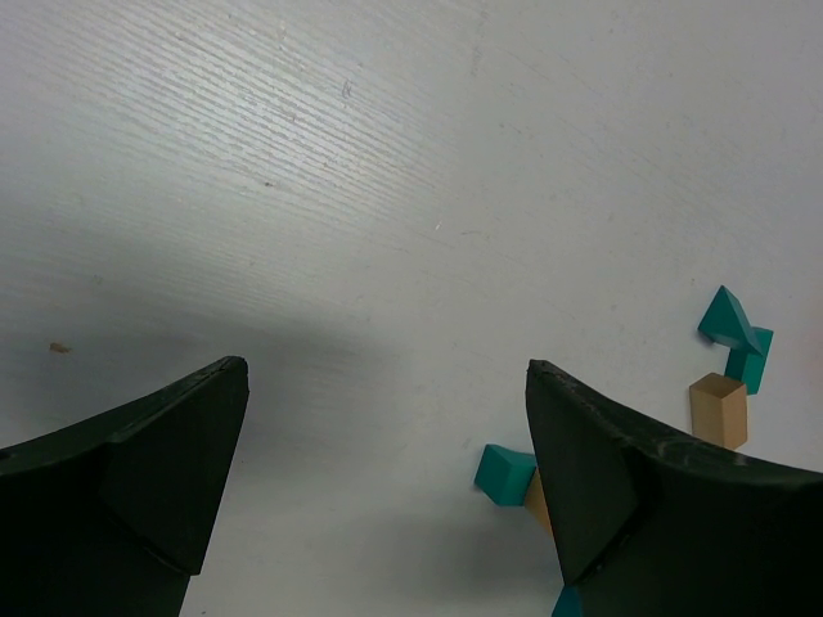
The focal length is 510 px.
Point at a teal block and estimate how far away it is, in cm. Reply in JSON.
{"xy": [507, 469], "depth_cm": 27.1}
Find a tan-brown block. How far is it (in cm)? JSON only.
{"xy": [718, 397], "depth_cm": 33.8}
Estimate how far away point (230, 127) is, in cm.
19.6
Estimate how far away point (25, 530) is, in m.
0.064
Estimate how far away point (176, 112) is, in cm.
18.7
